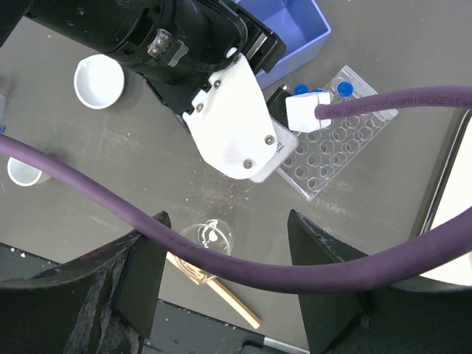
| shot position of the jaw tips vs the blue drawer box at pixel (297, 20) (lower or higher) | lower |
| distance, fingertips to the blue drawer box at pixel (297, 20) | 28.2 centimetres |
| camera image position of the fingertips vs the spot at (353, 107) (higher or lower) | lower |
